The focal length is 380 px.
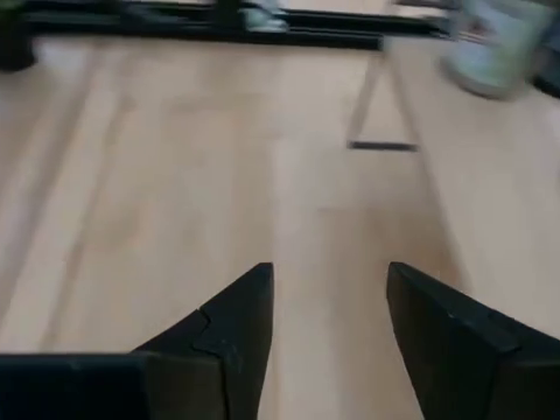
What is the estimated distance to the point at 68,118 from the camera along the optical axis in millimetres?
482

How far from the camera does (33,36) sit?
53.1 cm

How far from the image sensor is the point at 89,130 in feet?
1.550

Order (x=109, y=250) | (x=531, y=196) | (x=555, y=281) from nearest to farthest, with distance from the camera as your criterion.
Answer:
(x=555, y=281) → (x=531, y=196) → (x=109, y=250)

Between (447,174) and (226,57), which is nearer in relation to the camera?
(447,174)

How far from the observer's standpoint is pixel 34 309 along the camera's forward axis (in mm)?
340

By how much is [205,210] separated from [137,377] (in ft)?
1.264

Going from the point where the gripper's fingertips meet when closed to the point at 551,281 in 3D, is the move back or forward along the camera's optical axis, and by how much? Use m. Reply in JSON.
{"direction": "forward", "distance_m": 0.109}

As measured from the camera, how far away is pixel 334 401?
312 mm

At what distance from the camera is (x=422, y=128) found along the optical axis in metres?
0.290

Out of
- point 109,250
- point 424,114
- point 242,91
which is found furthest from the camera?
point 242,91

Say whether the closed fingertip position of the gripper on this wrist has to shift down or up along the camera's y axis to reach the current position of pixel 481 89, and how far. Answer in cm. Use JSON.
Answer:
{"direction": "up", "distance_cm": 12.2}

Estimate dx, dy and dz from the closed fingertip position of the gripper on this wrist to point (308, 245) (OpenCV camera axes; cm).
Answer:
(1.6, 1.8, 28.9)

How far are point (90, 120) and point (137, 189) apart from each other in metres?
0.134

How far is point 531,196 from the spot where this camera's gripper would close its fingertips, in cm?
22.0

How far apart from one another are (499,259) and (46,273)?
38.1 cm

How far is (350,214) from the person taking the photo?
16.69 inches

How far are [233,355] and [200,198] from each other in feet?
1.212

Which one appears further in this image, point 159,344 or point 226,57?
point 226,57

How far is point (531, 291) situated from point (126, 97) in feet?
1.649

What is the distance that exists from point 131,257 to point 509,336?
1.200 ft

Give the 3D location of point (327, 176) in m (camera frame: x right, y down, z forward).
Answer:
(0.057, -0.040, 0.454)

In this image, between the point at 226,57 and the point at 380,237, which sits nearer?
the point at 380,237

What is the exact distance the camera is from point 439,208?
0.831 feet

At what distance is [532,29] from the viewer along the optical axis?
10.53 inches

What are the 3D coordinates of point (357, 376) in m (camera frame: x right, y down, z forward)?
(0.068, 0.145, 0.325)

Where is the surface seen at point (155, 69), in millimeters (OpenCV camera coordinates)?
(-180, -204, 553)
